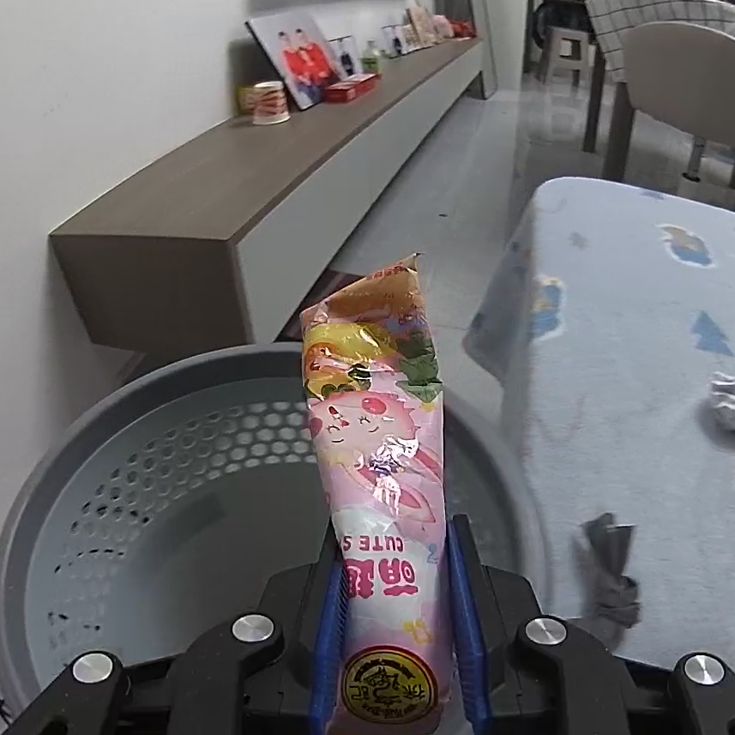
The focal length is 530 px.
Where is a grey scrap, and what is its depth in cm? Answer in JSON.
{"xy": [613, 579], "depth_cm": 20.5}
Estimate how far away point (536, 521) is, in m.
0.216
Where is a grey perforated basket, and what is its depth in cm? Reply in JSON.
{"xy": [124, 493], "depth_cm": 28.9}
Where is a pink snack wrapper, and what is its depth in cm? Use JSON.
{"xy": [382, 476], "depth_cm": 11.4}
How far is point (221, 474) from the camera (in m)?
0.340
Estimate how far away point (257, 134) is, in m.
0.865
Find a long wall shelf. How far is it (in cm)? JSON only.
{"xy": [313, 167], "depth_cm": 73.8}
